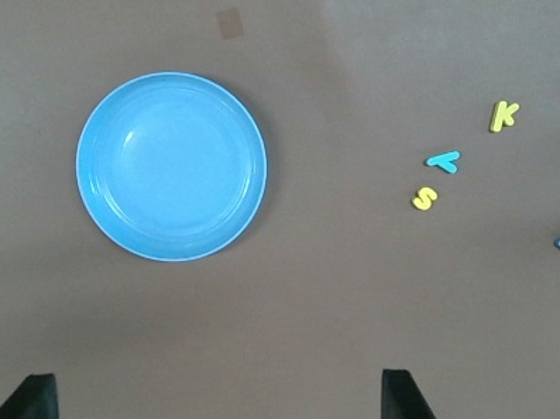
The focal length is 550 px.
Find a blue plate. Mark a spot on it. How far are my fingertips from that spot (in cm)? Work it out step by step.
Where the fingertips would meet: pixel (222, 382), depth: about 16.4 cm
Blue plate: pixel (172, 167), depth: about 58.7 cm
Ahead = object depth - fingertip depth = 58.7 - 16.4 = 42.3 cm
Right of the fingertips: about -8.0 cm
Down from the fingertips: about -7.1 cm
Straight-line distance = sqrt(ahead^2 + right^2 + down^2) = sqrt(42.3^2 + (-8.0)^2 + (-7.1)^2) = 43.6 cm
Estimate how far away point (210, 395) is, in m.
0.619
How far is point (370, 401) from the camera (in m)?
0.620
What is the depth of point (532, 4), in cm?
57.3
